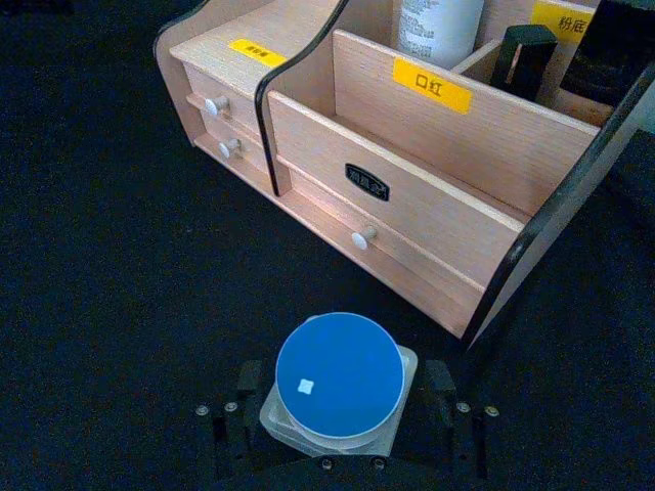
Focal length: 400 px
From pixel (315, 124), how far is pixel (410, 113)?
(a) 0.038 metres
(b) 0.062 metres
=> b
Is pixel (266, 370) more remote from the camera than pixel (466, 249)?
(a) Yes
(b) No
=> a
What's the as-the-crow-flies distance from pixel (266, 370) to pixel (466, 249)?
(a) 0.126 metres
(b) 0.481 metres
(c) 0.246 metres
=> a
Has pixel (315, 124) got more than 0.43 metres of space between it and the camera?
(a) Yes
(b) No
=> b
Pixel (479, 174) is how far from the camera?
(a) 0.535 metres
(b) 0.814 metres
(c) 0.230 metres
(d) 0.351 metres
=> c
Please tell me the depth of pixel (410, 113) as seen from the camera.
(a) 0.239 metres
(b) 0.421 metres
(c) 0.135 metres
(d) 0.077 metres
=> a
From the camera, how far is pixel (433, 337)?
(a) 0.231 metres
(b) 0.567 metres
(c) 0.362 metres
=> a
